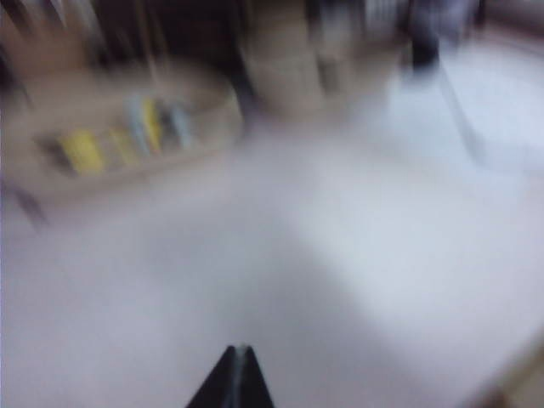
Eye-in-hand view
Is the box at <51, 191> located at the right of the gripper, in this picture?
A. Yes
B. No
B
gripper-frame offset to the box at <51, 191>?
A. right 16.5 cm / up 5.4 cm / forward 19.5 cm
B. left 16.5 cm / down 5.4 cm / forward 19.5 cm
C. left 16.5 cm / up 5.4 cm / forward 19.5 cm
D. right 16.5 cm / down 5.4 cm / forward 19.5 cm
B
